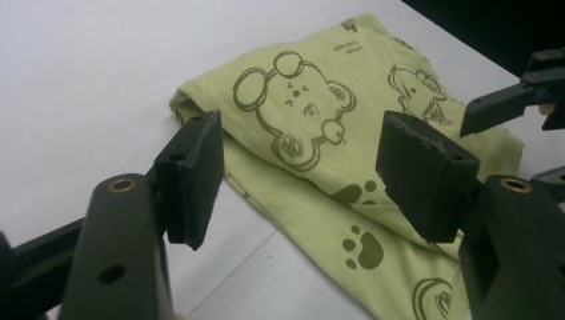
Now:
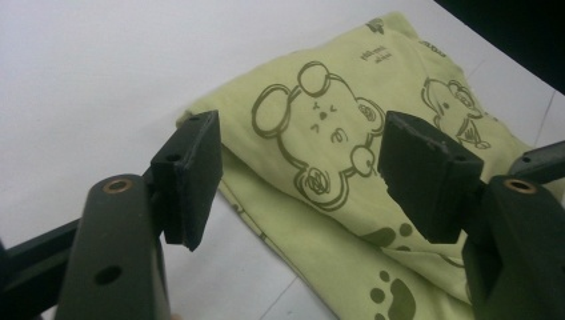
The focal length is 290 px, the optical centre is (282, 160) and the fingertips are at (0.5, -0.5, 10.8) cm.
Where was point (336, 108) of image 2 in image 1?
[308, 88]
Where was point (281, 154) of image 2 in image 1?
[260, 123]
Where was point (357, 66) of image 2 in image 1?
[330, 56]
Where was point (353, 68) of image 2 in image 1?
[326, 57]
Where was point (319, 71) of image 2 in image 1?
[293, 58]
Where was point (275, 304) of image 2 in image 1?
[257, 250]
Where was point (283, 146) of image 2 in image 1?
[260, 116]
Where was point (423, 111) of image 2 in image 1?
[388, 92]
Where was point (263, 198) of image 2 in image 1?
[246, 164]
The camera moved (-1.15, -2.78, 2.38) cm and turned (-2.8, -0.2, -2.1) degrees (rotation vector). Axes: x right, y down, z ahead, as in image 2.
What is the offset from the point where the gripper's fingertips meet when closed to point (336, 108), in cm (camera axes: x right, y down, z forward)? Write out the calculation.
Match in image 1: (308, 88)
Lens distortion: small
With the camera's turn undone = (308, 88) rotated by (2.8, 0.2, 2.1) degrees = (312, 74)
Disparity in y = 74 - 108 = -34 px
Pixels from centre = 74 - 160 = -86 px
Depth = (focal length × move down - pixels from centre × move ahead) / disparity = (290 × (-2.78) - (-86) × 2.38) / (-34) = (-806.2 - (-204.68)) / (-34) = -601.52 / (-34) = 17.7 cm
Right of the camera = (x - centre x) × depth / focal length = (336 - 282) × 17.7 / 290 = 3.3 cm
Down from the camera = (y - centre y) × depth / focal length = (108 - 160) × 17.7 / 290 = -3.2 cm
Offset = (right, down, depth) - fingertips = (3.3, -3.2, 17.7) - (0.5, -0.5, 10.8) = (2.8, -2.7, 6.9) cm
Would closing now pinch that exact spot? no
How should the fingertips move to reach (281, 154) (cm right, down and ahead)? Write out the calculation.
Match in image 1: (260, 123)
Lens distortion: small
With the camera's turn undone = (260, 123) rotated by (2.8, 0.2, 2.1) degrees = (262, 108)
Disparity in y = 108 - 154 = -46 px
Pixels from centre = 108 - 160 = -52 px
Depth = (focal length × move down - pixels from centre × move ahead) / disparity = (290 × (-2.78) - (-52) × 2.38) / (-46) = (-806.2 - (-123.76)) / (-46) = -682.44 / (-46) = 14.8 cm
Right of the camera = (x - centre x) × depth / focal length = (281 - 282) × 14.8 / 290 = -0.1 cm
Down from the camera = (y - centre y) × depth / focal length = (154 - 160) × 14.8 / 290 = -0.3 cm
Offset = (right, down, depth) - fingertips = (-0.1, -0.3, 14.8) - (0.5, -0.5, 10.8) = (-0.6, 0.2, 4.0) cm
Would closing now pinch that exact spot? no
